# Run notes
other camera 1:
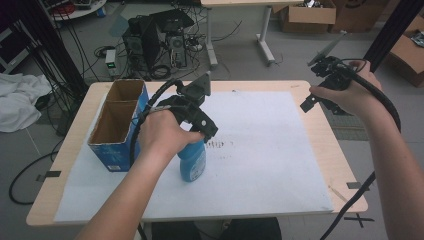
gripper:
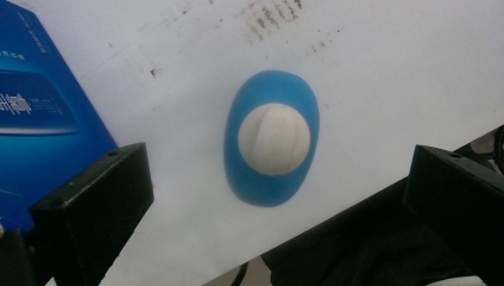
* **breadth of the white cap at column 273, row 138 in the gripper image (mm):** 33
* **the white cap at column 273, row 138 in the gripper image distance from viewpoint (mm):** 110
